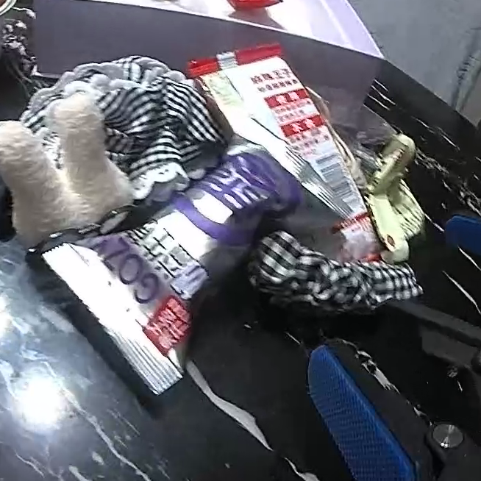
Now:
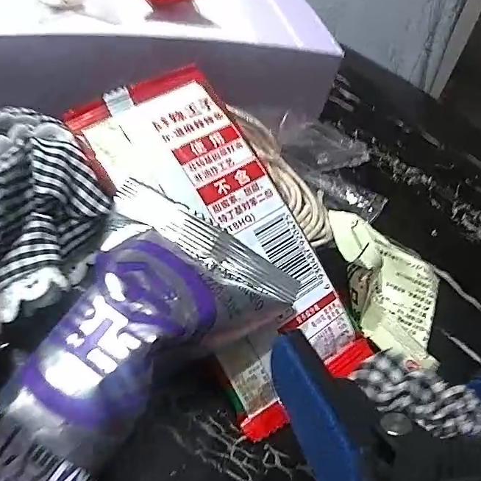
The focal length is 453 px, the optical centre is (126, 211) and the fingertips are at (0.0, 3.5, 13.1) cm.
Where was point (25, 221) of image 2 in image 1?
[159, 131]
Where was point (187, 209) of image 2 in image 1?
[273, 137]
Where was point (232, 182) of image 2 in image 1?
[303, 125]
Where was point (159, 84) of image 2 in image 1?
[254, 53]
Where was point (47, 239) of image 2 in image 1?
[174, 146]
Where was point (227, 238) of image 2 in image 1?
[300, 160]
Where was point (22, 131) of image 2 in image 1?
[160, 71]
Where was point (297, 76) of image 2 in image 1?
[347, 69]
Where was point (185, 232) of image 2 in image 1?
[274, 148]
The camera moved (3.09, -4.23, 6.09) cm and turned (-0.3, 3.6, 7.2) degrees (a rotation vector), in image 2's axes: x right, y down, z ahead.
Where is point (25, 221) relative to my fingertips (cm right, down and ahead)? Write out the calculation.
Match in image 1: (159, 131)
Lens distortion: small
With the camera's turn undone = (159, 131) rotated by (0.3, -3.6, -7.2) degrees = (120, 127)
Shift in x = 120 - 25 = 95 px
Pixels from centre = 120 - 126 = -6 px
Depth = (focal length * move right - pixels from centre * move ahead) / shift = (453 * 3.09 - (-6) * 6.09) / 95 = (1399.77 - (-36.54)) / 95 = 1436.31 / 95 = 15.1 cm
Right of the camera = (x - centre x) * depth / focal length = (25 - 126) * 15.1 / 453 = -3.4 cm
Down from the camera = (y - centre y) * depth / focal length = (221 - 211) * 15.1 / 453 = 0.3 cm
Offset = (right, down, depth) - fingertips = (-3.4, 0.3, 15.1) - (0.0, 3.5, 13.1) = (-3.4, -3.2, 2.0) cm
Is that point where the fingertips would close? no
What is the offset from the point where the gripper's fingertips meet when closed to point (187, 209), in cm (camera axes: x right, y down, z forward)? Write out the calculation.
Match in image 1: (273, 137)
Lens distortion: small
With the camera's turn undone = (273, 137) rotated by (0.3, -3.6, -7.2) degrees = (232, 120)
Shift in y = 120 - 209 = -89 px
Pixels from centre = 120 - 211 = -91 px
Depth = (focal length * move down - pixels from centre * move ahead) / shift = (453 * (-4.23) - (-91) * 6.09) / (-89) = (-1916.19 - (-554.19)) / (-89) = -1362 / (-89) = 15.3 cm
Right of the camera = (x - centre x) * depth / focal length = (187 - 126) * 15.3 / 453 = 2.1 cm
Down from the camera = (y - centre y) * depth / focal length = (209 - 211) * 15.3 / 453 = -0.1 cm
Offset = (right, down, depth) - fingertips = (2.1, -0.1, 15.3) - (0.0, 3.5, 13.1) = (2.1, -3.6, 2.2) cm
Is that point where the fingertips would close? no
